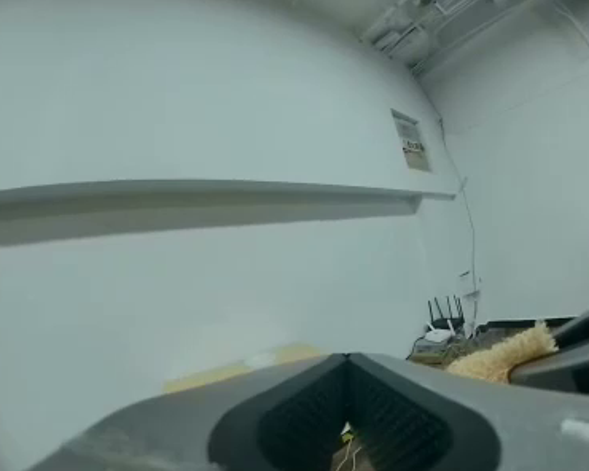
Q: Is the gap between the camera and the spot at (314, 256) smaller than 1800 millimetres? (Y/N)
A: Y
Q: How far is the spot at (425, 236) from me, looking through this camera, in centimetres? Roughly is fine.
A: 173 centimetres
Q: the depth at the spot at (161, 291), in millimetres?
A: 901 millimetres
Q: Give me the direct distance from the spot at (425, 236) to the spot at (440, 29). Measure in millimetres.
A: 2043 millimetres
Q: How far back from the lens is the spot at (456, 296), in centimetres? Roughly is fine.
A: 159 centimetres
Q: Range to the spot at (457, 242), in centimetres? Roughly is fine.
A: 186 centimetres
